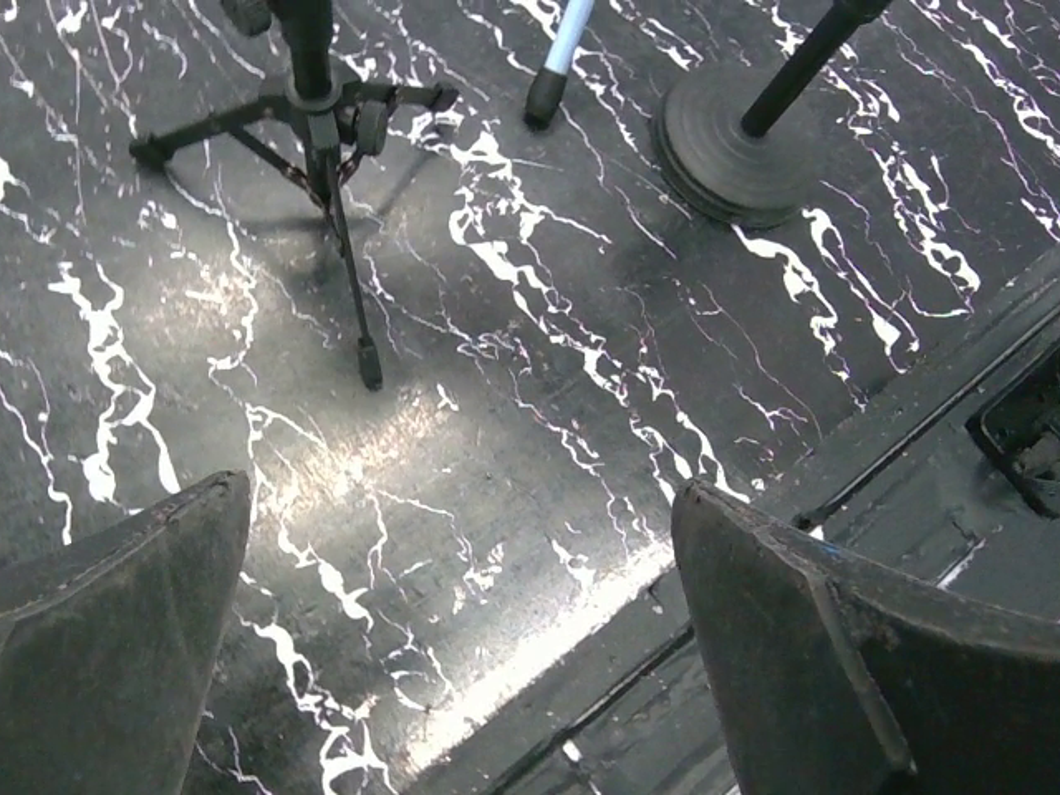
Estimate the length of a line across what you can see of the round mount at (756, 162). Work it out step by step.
Actual span ≈ 10.2 cm
Endpoints: (661, 104), (808, 194)
Apparent span = √((808 - 661)² + (194 - 104)²) = 172 px
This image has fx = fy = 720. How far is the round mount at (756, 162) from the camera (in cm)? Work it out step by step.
Distance from the camera = focal length · actual span / apparent span = 720 · 10.2 / 172 = 42.7 cm
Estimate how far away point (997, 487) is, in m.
0.403
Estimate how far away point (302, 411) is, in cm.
34.0
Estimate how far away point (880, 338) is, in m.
0.419
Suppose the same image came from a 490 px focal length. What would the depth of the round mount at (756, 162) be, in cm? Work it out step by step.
Distance from the camera = focal length · actual span / apparent span = 490 · 10.2 / 172 = 29.1 cm
